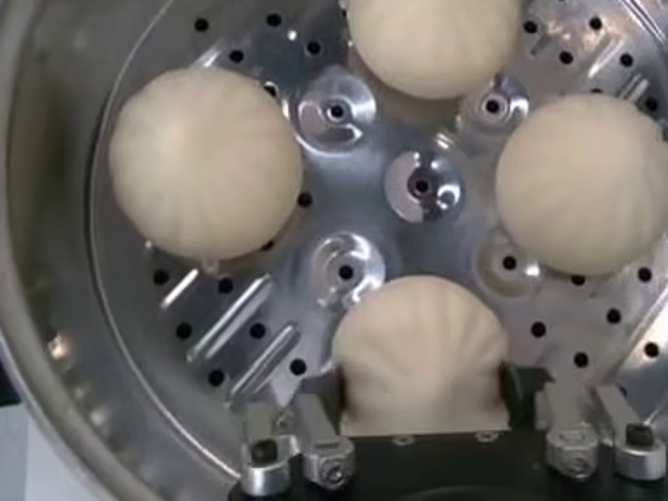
Which is closest to the camera between the surface at (327,210) and the surface at (398,25)?
surface at (398,25)
Which is closest to the camera between the surface at (143,13) and the surface at (98,425)?
surface at (98,425)
What distance separates the surface at (94,328) from the camera? In cm, please. Number only.
22.5
Could you estimate how far the surface at (221,186) is from the camera? In cm, please. Number only.
21.5
